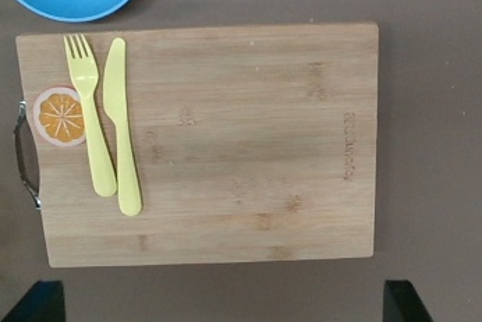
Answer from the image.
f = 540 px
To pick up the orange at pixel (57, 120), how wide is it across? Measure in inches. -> About 1.8 in, judging by the image.
